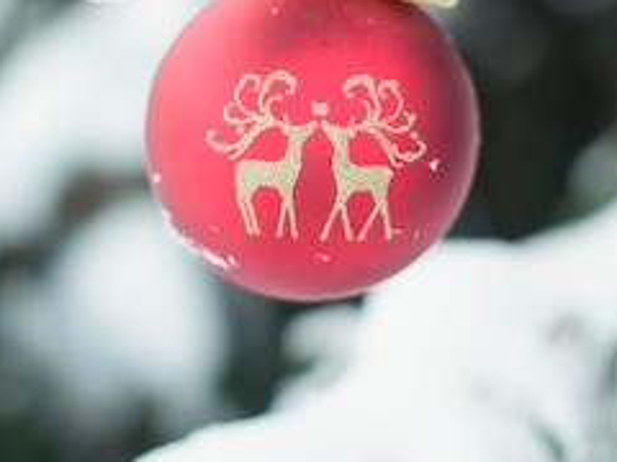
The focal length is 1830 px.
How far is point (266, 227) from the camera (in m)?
0.432
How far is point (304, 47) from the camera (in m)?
0.432
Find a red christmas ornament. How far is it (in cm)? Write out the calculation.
Location: (309, 134)
Edge pixels: (150, 175), (471, 91)
Size in the image = sqrt((471 - 150)**2 + (175 - 91)**2) = 332 px
Real size ~ 7.9 cm
Depth = focal length * real size / size in the image = 1830 * 7.9 / 332 = 43.5 cm
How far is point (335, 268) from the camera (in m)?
0.437
